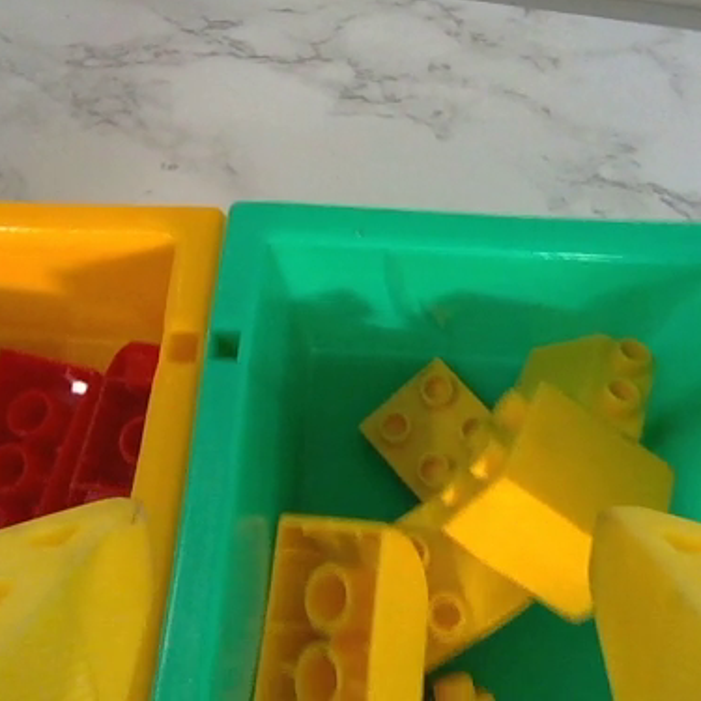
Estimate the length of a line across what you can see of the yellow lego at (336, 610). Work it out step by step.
Real size ≈ 3.5 cm
Edges: (268, 606), (424, 616)
Apparent size = √((424 - 268)² + (616 - 606)²) = 156 px
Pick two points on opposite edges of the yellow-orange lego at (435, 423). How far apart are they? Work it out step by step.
Real size ≈ 3.1 cm
Edges: (391, 464), (470, 393)
Apparent size = √((470 - 391)² + (464 - 393)²) = 106 px
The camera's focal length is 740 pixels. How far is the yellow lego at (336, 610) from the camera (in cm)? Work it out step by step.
Distance = focal length × real size / apparent size = 740 × 3.5 / 156 = 16.6 cm
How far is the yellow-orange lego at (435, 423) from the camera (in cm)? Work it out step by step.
Distance = focal length × real size / apparent size = 740 × 3.1 / 106 = 21.6 cm
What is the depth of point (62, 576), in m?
0.070
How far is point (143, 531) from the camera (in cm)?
9.2
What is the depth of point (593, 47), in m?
0.282
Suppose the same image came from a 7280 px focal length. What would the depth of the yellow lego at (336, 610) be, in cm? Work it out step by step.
Distance = focal length × real size / apparent size = 7280 × 3.5 / 156 = 163.3 cm
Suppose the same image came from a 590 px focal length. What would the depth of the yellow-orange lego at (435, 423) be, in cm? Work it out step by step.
Distance = focal length × real size / apparent size = 590 × 3.1 / 106 = 17.3 cm
